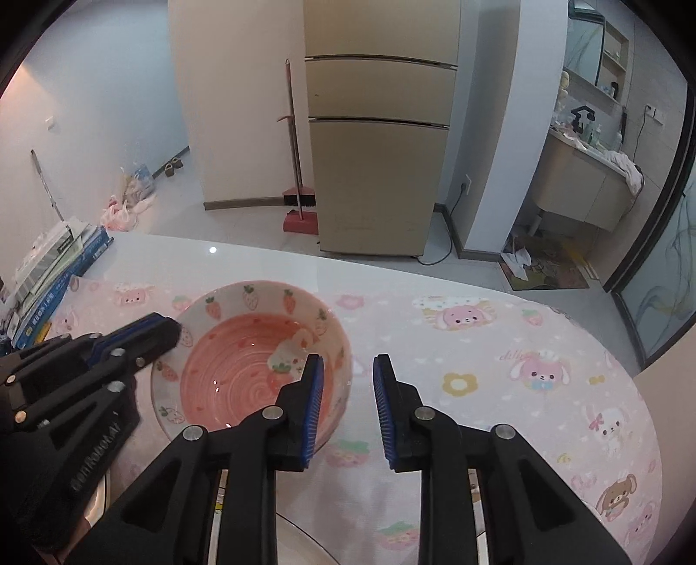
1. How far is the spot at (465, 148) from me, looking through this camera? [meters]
1.195 meters
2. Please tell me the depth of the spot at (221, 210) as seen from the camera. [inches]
65.8 inches
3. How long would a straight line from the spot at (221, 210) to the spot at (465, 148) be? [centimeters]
161.1 centimeters
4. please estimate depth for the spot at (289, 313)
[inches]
6.8 inches
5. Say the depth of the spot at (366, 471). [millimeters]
170 millimeters
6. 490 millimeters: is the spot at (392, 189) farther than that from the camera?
yep
